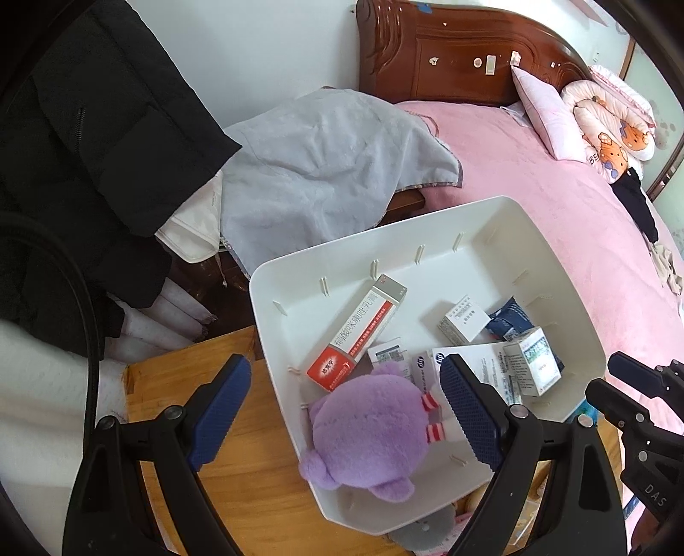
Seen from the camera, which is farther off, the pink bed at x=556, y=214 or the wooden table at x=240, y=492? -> the pink bed
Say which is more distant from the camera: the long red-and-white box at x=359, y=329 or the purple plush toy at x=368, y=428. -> the long red-and-white box
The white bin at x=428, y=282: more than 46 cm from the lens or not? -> no
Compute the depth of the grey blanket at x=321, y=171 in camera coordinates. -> 47.0 cm
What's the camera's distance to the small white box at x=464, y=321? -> 24.3 cm
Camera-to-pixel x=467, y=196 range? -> 47.5 cm
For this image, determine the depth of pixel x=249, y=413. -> 24.4 cm
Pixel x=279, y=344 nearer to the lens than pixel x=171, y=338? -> yes
